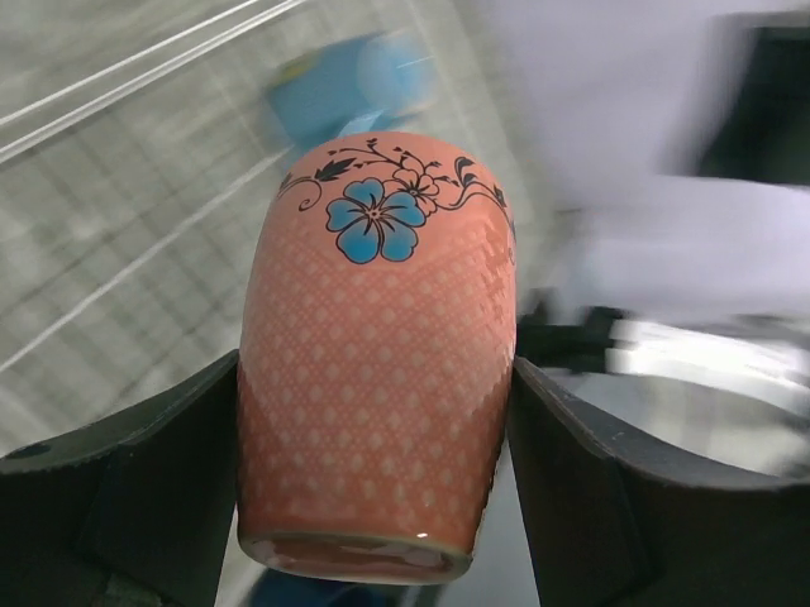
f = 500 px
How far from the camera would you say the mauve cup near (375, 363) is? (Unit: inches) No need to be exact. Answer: Maybe 4 inches.
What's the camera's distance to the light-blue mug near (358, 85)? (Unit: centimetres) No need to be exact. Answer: Depth: 34 centimetres.
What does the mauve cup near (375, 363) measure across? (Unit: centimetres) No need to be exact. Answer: 6 centimetres, roughly.
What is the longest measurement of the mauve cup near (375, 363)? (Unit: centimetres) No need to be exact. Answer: close to 12 centimetres
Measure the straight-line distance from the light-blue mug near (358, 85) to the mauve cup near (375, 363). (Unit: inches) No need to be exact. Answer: Just about 11 inches.
